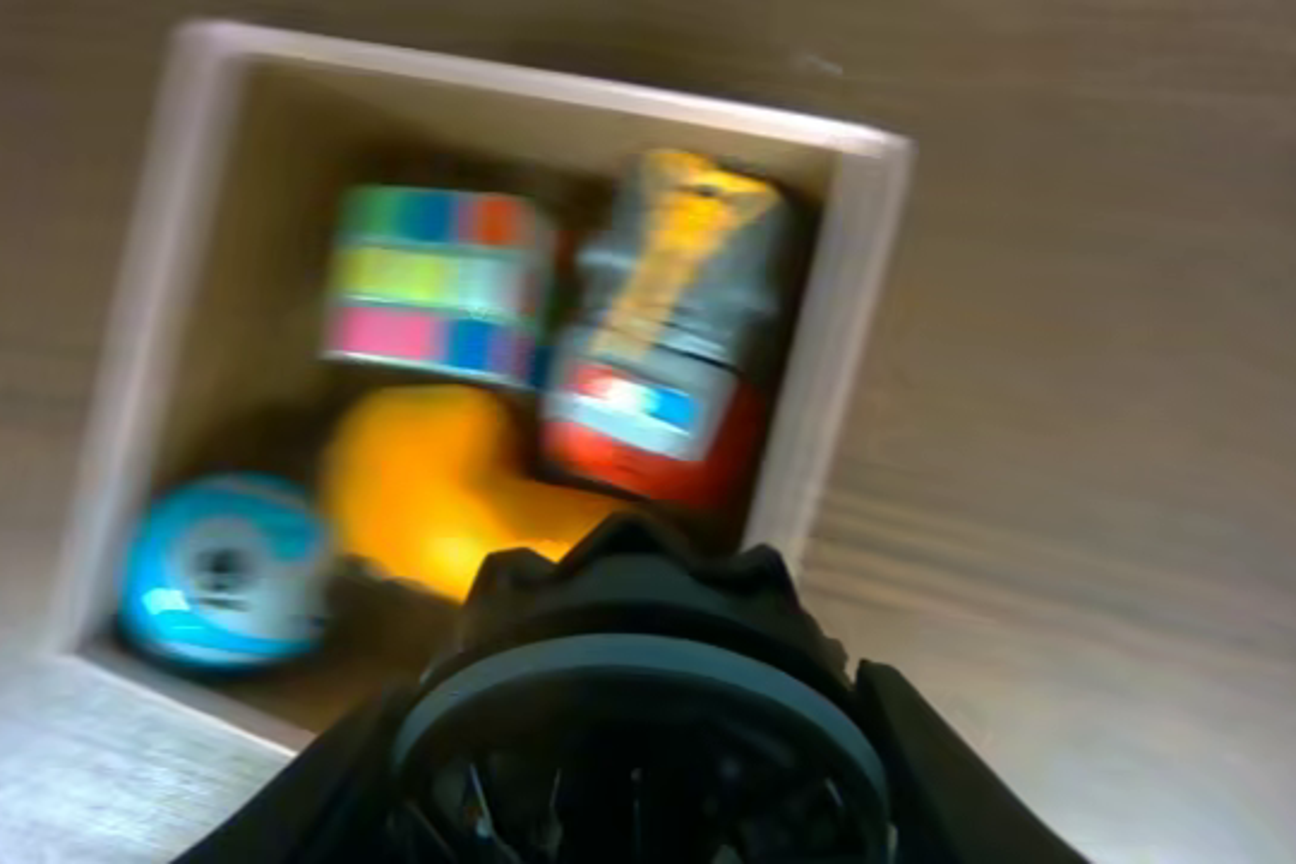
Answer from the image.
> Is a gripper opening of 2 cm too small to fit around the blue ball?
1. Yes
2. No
1.
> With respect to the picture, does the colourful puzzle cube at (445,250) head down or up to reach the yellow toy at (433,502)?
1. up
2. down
2.
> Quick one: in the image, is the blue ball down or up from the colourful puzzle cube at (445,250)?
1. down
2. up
1.
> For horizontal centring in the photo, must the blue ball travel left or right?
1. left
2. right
2.
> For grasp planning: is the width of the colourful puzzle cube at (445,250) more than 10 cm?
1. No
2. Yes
1.
